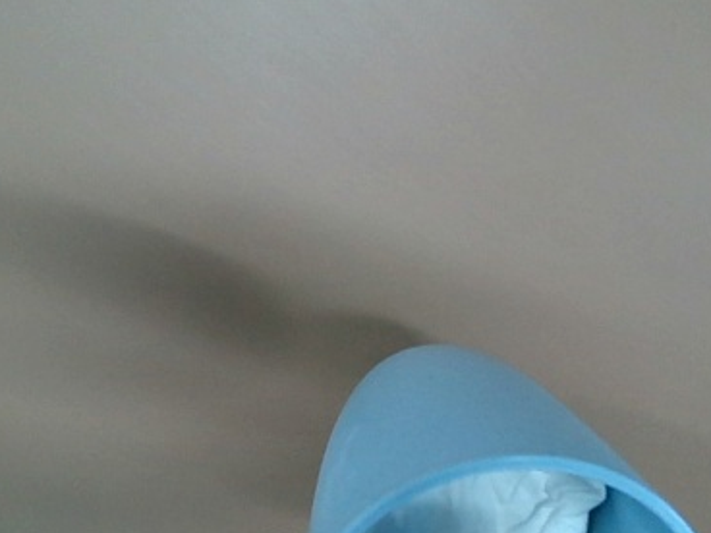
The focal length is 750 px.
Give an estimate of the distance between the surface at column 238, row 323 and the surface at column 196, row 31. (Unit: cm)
I get 10.9 cm.
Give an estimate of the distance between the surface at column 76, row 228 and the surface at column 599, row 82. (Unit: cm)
I get 20.6 cm.
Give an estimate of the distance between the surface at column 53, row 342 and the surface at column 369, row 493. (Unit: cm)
I get 19.5 cm.
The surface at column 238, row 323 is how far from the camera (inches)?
11.6 in.
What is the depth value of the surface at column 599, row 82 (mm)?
Close to 289 mm.
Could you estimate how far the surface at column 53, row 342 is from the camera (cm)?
The surface at column 53, row 342 sits about 28.8 cm away.
